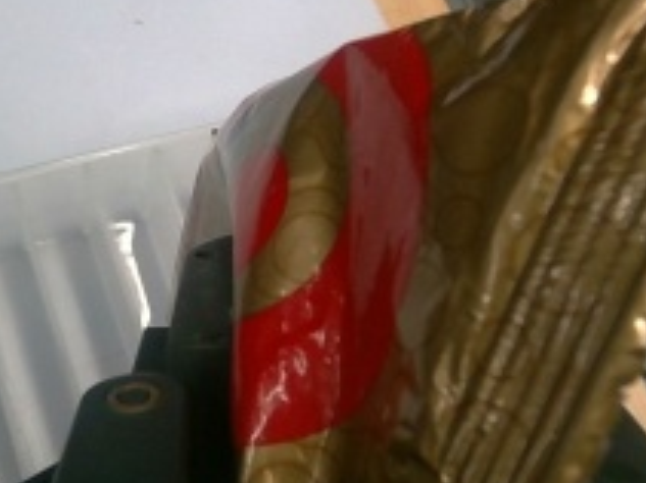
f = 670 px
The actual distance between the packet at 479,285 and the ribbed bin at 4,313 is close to 24.5 centimeters.
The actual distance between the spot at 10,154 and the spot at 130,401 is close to 23.8 centimeters.
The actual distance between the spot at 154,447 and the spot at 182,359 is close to 1.9 centimeters.
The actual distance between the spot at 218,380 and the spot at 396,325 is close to 3.1 centimeters.
